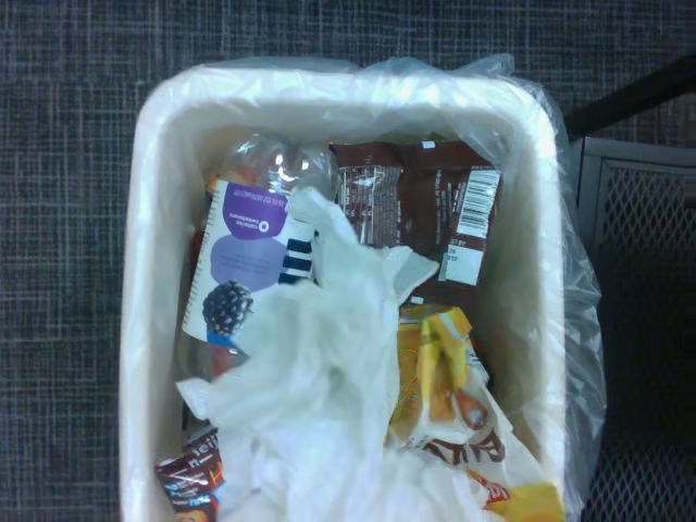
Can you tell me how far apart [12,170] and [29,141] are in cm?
2.5

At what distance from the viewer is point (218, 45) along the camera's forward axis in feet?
1.65

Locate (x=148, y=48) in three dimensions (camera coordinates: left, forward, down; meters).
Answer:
(0.159, 0.500, -0.165)

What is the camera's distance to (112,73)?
49.8cm

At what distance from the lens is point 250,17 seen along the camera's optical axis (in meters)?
0.51

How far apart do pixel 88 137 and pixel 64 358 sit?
6.62 inches

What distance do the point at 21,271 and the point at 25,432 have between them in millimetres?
121

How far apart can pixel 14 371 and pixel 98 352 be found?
62 millimetres

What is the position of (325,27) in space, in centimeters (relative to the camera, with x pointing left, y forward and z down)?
(2.5, 51.1, -18.5)

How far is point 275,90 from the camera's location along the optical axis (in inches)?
14.40

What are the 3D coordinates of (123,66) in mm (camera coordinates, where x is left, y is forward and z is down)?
(177, 499, -150)

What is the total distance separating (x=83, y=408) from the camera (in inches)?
19.64

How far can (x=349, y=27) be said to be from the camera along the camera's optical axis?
1.683 ft

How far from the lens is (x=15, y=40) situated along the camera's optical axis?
49.3 cm

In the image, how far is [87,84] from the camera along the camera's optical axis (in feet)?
1.63

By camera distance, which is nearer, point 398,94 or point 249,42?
point 398,94

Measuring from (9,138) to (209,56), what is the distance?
0.16 meters

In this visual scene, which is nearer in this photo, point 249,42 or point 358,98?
point 358,98

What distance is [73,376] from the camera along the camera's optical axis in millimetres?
498

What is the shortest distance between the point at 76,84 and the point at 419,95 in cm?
28.2
